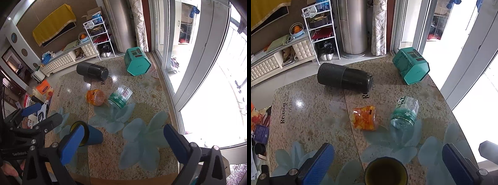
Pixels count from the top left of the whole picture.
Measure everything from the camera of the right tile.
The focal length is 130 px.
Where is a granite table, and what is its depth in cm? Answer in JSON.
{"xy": [312, 119], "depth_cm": 35.8}
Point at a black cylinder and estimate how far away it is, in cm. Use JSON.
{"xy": [344, 78], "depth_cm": 36.6}
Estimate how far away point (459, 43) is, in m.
1.88
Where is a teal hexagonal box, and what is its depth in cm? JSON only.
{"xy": [410, 65], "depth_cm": 37.7}
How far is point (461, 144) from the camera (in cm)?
35.5
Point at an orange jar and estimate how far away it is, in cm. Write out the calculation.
Position in the image: (365, 119)
Endpoints: (362, 107), (366, 130)
Apparent size = √((366 − 362)² + (130 − 107)²) = 23 px
True size ≈ 5.9 cm
Depth = focal length × true size / apparent size = 130 × 5.9 / 23 = 33.3 cm
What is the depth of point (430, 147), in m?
0.35
